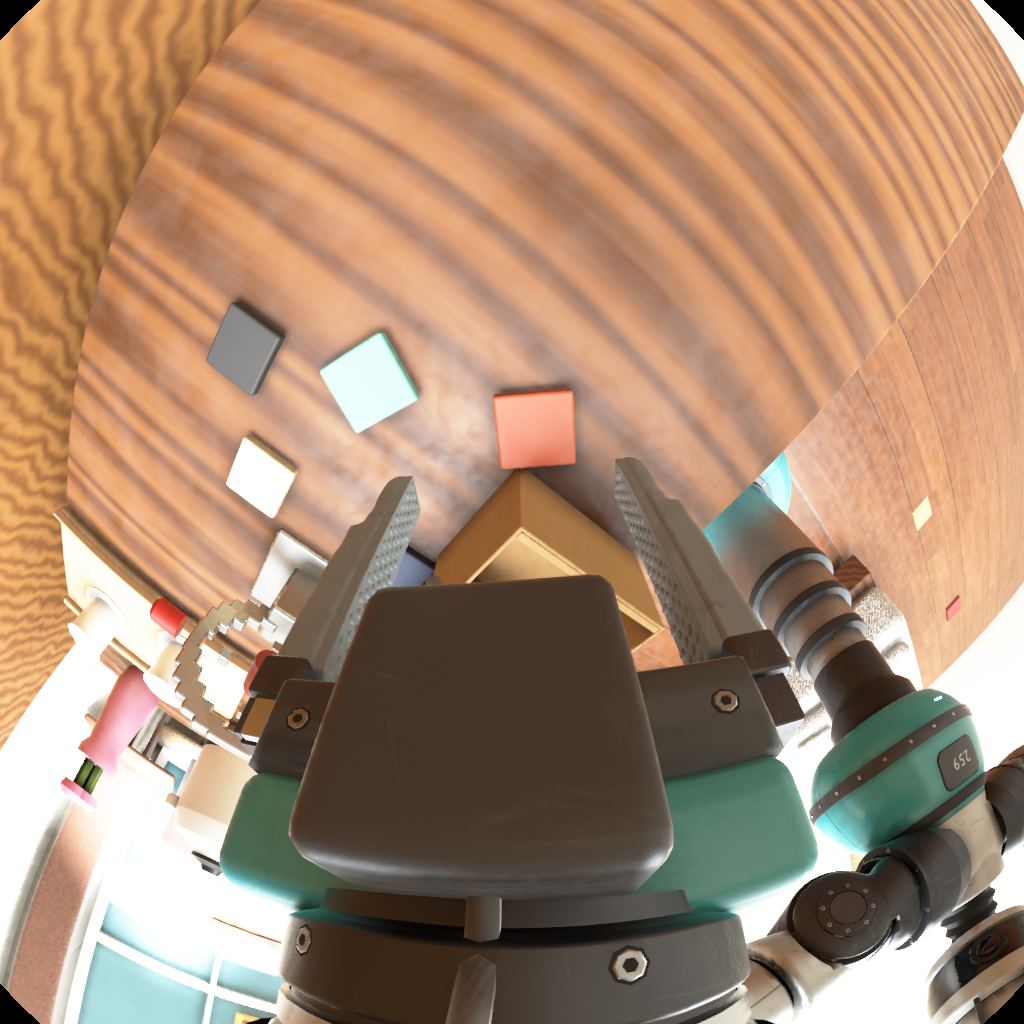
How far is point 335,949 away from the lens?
21 mm

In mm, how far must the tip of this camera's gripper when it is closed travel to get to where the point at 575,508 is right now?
207

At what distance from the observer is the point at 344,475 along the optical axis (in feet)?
1.16

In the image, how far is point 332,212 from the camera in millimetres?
244

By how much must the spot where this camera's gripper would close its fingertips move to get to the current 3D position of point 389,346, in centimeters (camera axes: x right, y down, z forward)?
(-9.4, -11.4, 12.3)

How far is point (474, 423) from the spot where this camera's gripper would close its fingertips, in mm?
177

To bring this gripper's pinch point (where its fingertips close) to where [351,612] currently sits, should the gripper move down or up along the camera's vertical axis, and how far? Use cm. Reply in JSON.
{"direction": "down", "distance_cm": 3.6}

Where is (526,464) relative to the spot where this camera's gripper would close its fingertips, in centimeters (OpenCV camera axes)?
(1.0, -2.7, 16.8)

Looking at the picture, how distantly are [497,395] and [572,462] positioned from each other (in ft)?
0.27

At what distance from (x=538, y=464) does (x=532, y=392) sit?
5.9 cm

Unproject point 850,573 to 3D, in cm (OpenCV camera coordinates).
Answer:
(129.2, 23.5, 122.6)

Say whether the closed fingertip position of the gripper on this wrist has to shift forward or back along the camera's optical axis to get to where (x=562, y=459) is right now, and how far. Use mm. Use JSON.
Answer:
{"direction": "forward", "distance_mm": 166}

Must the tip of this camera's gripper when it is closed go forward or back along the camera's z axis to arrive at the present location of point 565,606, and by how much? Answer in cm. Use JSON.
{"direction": "back", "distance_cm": 12.3}

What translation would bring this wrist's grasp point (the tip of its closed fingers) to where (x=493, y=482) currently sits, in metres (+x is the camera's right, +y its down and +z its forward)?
(-0.017, -0.014, 0.189)

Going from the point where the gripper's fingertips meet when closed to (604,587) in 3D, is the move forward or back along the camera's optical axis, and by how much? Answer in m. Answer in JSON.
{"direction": "back", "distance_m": 0.120}

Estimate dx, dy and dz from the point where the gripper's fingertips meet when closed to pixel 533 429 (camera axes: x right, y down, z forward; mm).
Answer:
(16, -53, 154)

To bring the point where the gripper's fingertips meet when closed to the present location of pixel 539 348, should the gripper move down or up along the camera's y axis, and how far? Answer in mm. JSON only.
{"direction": "up", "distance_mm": 113}

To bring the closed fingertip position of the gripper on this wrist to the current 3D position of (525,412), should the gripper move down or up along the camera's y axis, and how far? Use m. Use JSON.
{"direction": "up", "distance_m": 0.065}

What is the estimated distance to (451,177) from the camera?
23.5 cm

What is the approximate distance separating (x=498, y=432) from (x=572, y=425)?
58 mm
